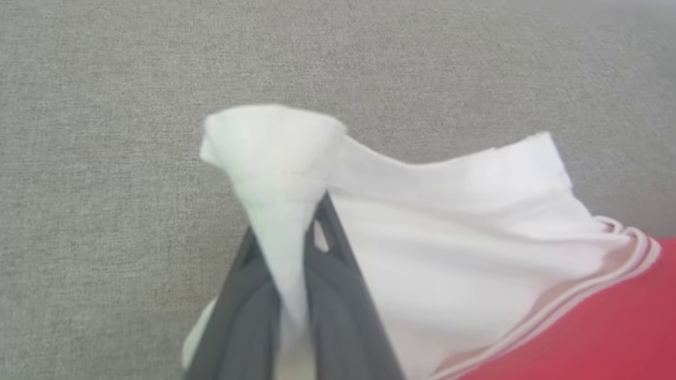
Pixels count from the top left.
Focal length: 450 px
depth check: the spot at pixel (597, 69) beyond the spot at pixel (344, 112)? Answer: Yes
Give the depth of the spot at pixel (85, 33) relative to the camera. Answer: Around 10.0 inches
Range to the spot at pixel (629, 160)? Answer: Around 11.9 inches
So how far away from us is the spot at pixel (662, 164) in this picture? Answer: Around 12.2 inches
